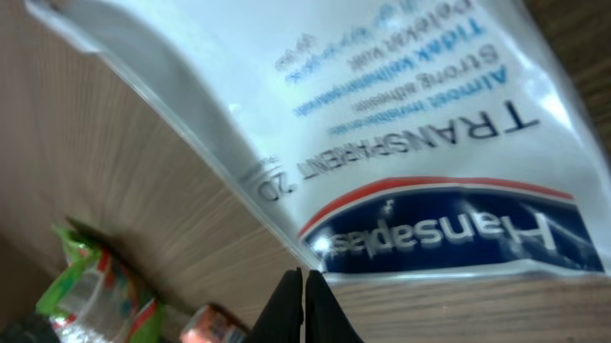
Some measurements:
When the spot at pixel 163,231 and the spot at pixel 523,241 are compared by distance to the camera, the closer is the spot at pixel 523,241.
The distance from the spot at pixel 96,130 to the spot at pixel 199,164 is seven centimetres.
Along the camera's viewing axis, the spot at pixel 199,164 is fourteen centimetres out.
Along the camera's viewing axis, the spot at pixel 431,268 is eight centimetres out.
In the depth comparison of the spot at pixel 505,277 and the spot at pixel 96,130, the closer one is the spot at pixel 505,277.
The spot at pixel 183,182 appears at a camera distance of sixteen centimetres.
